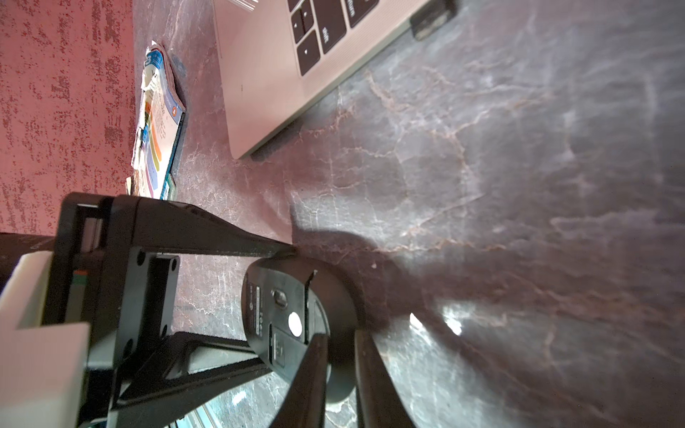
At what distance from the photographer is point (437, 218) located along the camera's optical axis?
0.097 metres

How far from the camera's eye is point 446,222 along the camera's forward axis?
9.5 cm

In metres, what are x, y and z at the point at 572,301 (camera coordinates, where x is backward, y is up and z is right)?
(-0.072, -0.026, 0.070)

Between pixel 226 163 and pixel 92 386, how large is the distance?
0.166 m

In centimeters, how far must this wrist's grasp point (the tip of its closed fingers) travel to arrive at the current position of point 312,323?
1.7

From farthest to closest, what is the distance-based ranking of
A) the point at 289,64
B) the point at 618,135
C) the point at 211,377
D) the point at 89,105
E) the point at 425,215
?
the point at 89,105 > the point at 289,64 > the point at 211,377 > the point at 425,215 > the point at 618,135

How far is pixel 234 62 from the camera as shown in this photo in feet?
0.612

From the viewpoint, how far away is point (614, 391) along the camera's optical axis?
0.067m

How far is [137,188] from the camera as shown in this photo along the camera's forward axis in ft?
1.565

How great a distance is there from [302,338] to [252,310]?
49 millimetres

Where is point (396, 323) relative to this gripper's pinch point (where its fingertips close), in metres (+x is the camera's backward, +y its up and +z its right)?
(-0.017, 0.001, 0.026)

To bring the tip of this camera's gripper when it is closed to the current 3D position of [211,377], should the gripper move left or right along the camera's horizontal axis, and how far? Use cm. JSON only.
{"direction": "left", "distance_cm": 6.5}

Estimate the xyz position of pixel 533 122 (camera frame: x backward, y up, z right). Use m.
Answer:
(-0.076, 0.026, 0.062)

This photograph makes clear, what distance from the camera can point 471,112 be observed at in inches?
3.45

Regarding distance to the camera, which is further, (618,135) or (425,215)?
(425,215)

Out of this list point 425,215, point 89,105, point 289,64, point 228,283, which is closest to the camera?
point 425,215

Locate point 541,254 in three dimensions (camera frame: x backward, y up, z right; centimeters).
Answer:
(-7.6, -1.3, 6.4)

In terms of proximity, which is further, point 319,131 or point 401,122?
point 319,131

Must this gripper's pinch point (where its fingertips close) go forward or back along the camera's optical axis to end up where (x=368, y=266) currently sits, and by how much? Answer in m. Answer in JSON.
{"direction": "forward", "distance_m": 0.026}

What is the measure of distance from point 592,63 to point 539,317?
71 mm

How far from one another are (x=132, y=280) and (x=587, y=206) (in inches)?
6.84

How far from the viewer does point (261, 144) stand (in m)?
0.172

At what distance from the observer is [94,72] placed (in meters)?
0.507

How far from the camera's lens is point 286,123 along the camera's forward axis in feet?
0.494

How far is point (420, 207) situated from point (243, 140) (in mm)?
141

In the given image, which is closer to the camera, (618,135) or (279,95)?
(618,135)
